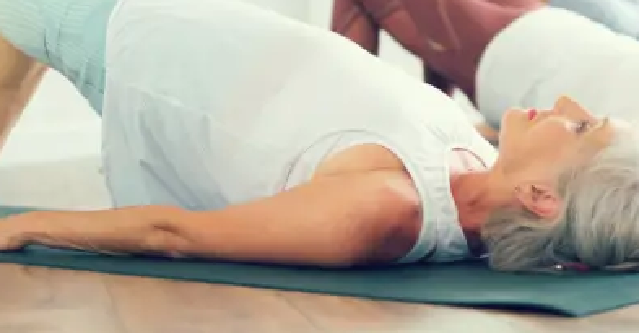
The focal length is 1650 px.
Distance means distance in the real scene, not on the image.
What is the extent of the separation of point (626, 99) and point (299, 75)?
4.62 ft

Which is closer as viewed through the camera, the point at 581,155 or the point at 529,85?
the point at 581,155

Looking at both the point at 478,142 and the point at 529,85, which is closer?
the point at 478,142

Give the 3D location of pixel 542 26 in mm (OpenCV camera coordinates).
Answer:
(590, -370, 4350)

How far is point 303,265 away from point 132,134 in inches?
15.9

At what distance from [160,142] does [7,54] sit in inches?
24.0

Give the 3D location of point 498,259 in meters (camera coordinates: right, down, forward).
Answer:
(0.29, 0.15, 2.65)

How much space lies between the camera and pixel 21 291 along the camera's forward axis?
255 centimetres

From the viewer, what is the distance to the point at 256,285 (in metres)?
2.53

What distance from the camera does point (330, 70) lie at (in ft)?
8.82

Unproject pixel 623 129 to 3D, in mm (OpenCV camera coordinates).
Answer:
(451, -56, 2433)

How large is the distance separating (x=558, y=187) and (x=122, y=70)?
0.82m

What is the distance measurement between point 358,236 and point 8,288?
1.81 ft

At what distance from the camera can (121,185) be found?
291cm

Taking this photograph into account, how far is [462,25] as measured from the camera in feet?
14.4

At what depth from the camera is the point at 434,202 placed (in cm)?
256

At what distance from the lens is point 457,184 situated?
2.60 m

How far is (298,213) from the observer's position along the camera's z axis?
249cm

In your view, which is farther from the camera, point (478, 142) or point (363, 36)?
point (363, 36)

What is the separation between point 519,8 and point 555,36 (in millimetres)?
316

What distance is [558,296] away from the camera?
238cm
